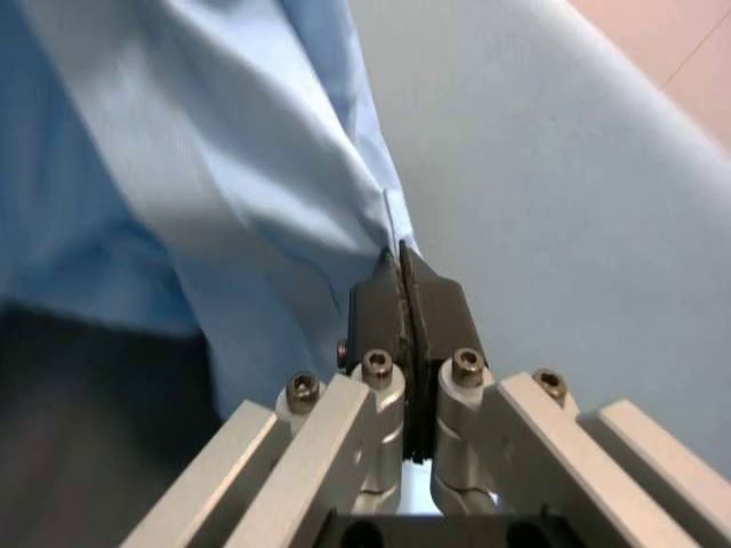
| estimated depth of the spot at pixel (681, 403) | 14.5 inches |
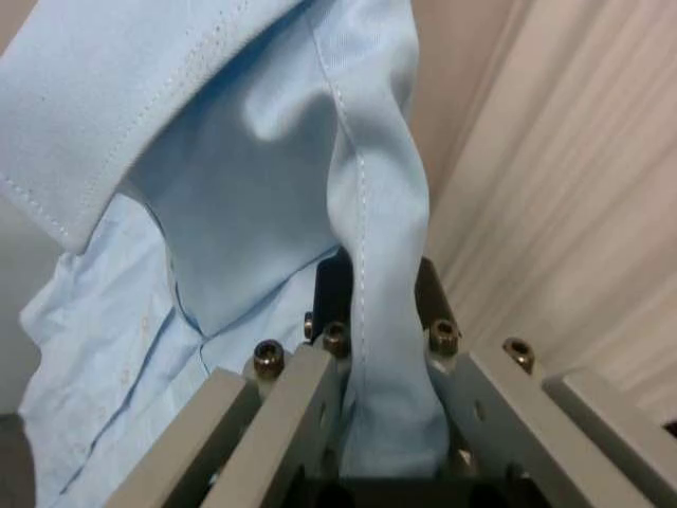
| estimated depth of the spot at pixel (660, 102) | 18.0 inches |
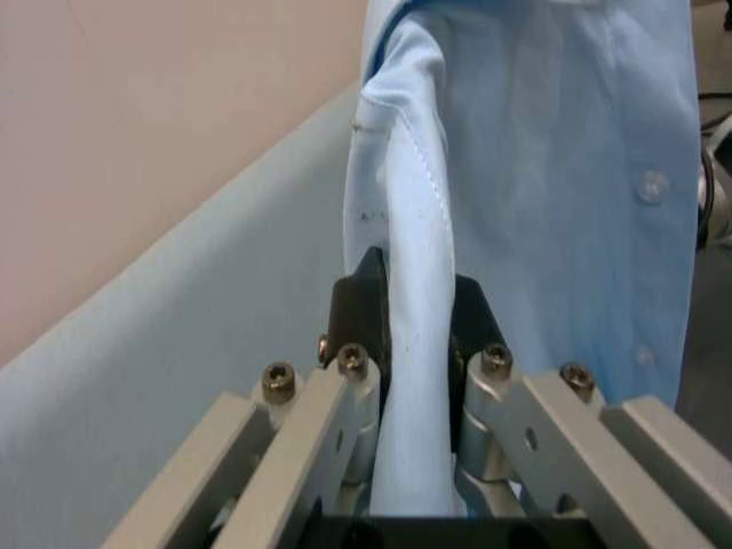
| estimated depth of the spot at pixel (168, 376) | 20.1 inches |
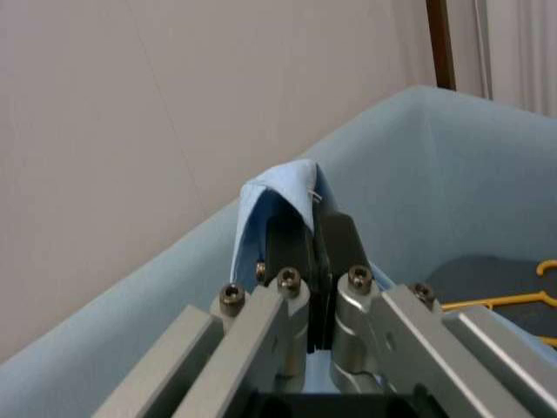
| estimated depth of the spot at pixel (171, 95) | 23.5 inches |
